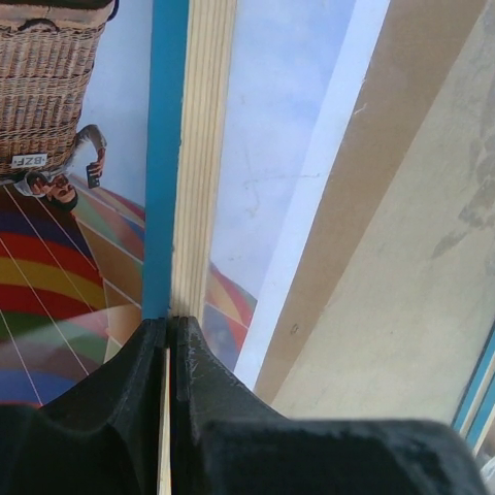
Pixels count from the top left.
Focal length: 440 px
- how much further forward from the gripper tips to the small tag at <25, 160>
Report lengths in centimetres. Tell me briefly.
- 2.0 cm or so.
- Horizontal alignment with the small tag at <25, 160> requires moving which way, left or right? Tell me briefly.
- left
